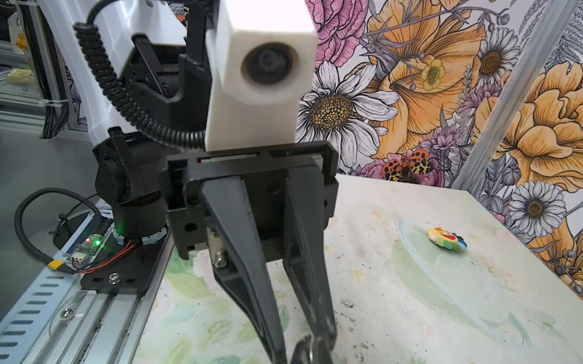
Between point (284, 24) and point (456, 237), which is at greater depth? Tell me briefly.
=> That's point (456, 237).
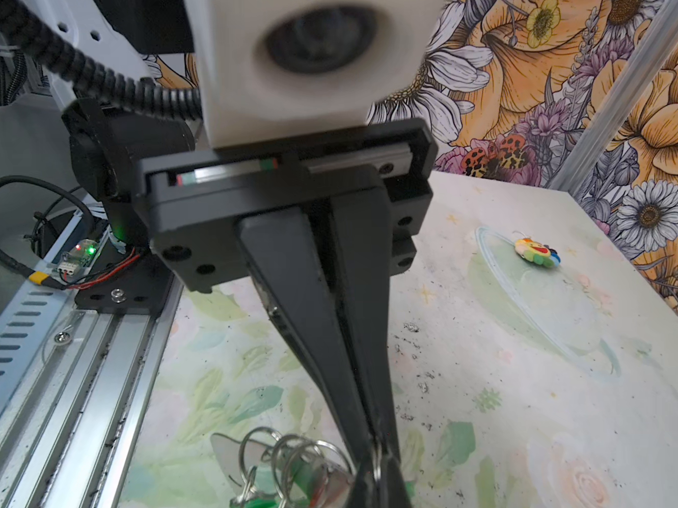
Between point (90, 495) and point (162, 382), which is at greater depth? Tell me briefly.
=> That's point (162, 382).
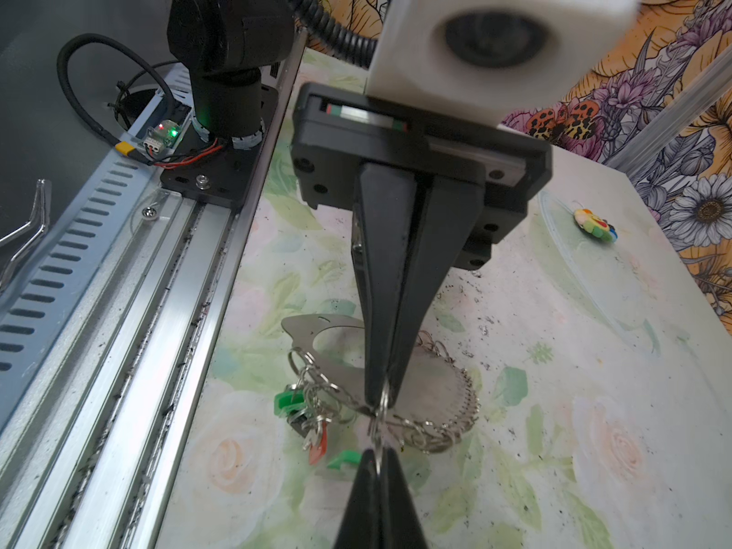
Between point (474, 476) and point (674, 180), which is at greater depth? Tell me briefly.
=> That's point (674, 180).
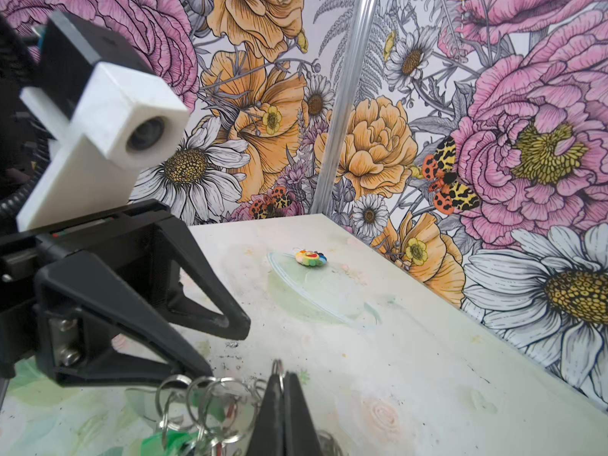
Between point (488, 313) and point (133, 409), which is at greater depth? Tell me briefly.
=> That's point (488, 313).
